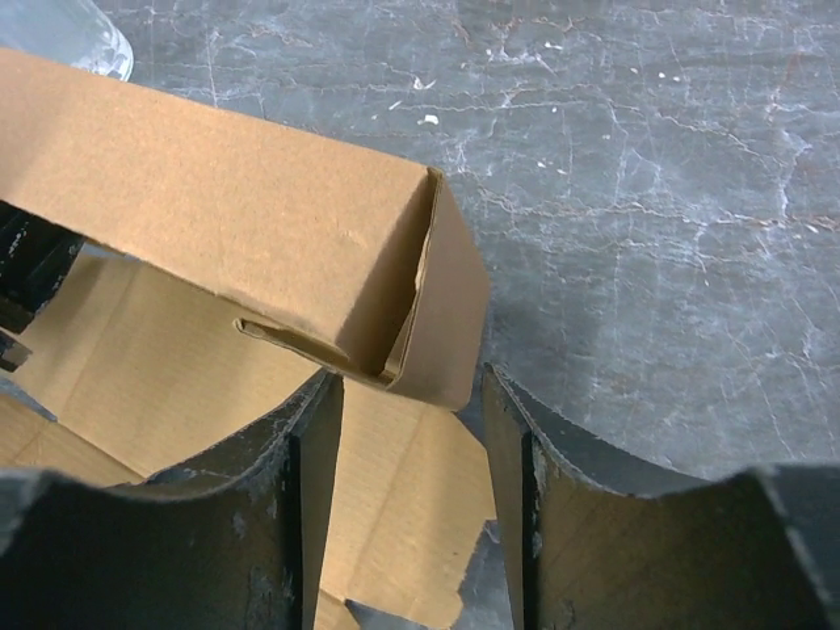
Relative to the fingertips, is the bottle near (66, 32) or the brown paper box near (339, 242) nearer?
The brown paper box.
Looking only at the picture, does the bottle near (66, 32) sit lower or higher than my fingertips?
Higher.
